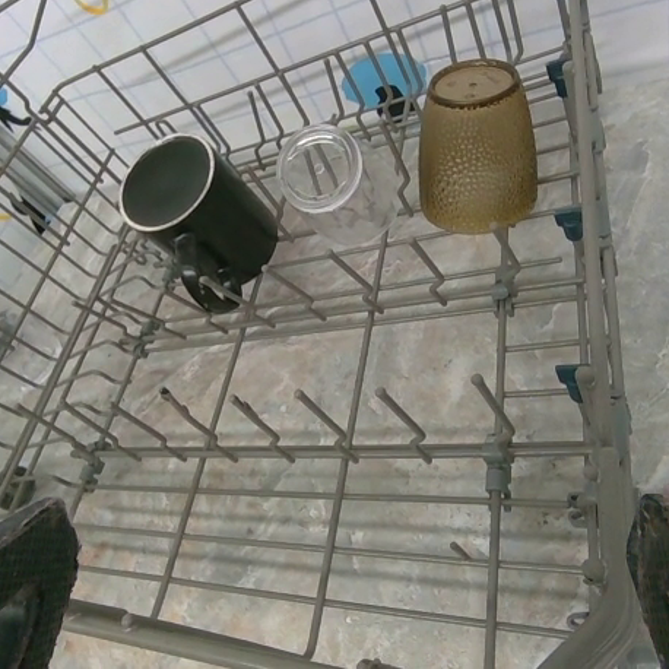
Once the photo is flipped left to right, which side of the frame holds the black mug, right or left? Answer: Right
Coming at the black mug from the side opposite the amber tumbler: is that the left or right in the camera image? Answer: Left
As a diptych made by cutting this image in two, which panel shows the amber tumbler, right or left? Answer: Right
